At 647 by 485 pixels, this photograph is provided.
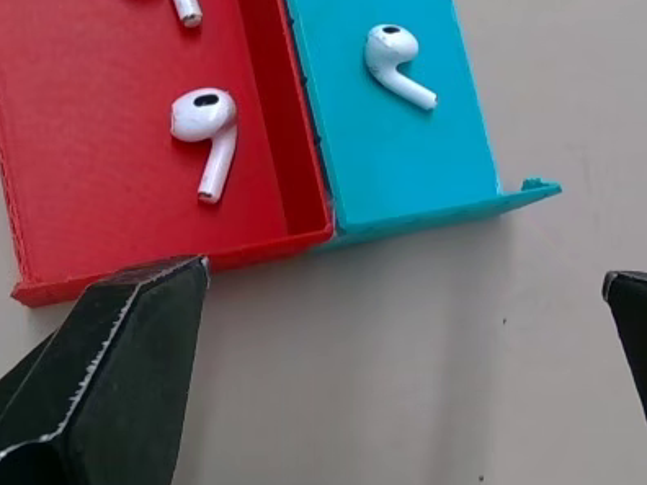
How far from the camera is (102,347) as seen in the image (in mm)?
68

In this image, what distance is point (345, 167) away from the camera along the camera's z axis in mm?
185

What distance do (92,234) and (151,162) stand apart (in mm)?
24

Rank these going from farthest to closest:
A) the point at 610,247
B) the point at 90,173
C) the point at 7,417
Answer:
the point at 610,247 > the point at 90,173 > the point at 7,417

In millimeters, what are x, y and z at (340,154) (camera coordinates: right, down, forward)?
(5, -25, 185)

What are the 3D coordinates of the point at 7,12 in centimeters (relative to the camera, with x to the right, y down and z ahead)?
(-7.9, -5.8, 16.7)

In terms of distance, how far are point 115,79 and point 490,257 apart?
0.121m

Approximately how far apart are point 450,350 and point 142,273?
0.121 metres

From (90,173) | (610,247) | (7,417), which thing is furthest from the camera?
(610,247)

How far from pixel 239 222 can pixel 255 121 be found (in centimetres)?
3.0

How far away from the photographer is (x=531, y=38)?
0.728ft

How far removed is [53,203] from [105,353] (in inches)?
4.20

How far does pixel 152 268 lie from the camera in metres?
0.098

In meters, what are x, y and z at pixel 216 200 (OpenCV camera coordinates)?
(-0.028, -0.011, 0.171)

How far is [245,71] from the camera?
7.25 inches

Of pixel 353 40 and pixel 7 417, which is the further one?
pixel 353 40

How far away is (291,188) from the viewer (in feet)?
0.566

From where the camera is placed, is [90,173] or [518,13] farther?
[518,13]

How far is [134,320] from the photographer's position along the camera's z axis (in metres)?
0.073

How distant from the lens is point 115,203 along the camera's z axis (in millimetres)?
167

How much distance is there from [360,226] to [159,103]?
65mm

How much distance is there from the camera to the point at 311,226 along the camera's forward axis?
16.4 cm
